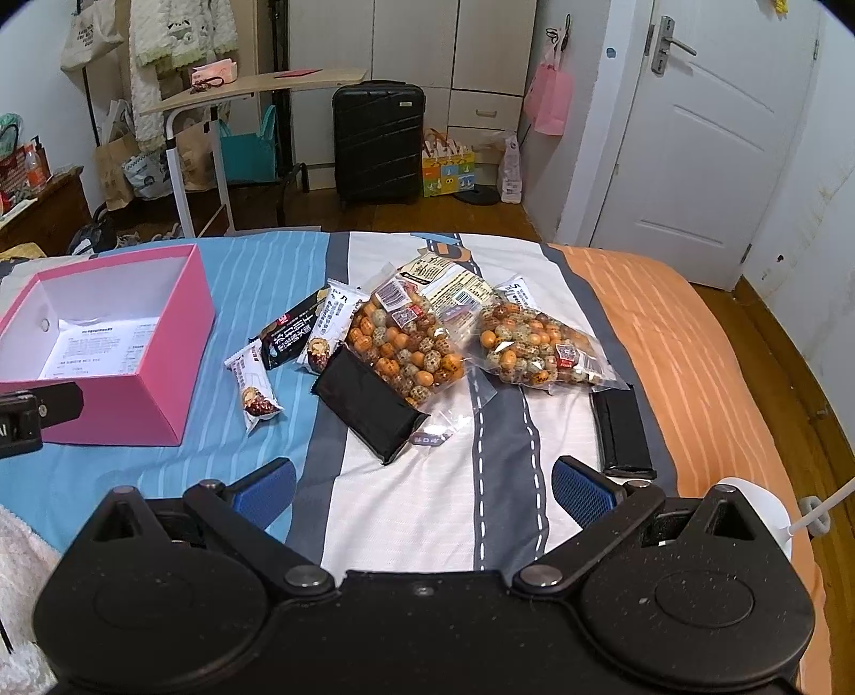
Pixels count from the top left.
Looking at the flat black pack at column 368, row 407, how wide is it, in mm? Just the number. 56
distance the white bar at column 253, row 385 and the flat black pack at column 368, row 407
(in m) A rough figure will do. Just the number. 0.12
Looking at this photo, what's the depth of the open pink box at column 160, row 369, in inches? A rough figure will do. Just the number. 12
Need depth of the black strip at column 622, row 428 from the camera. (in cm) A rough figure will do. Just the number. 35
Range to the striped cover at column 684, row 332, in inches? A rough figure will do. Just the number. 19
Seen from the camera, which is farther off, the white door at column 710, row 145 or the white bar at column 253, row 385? white door
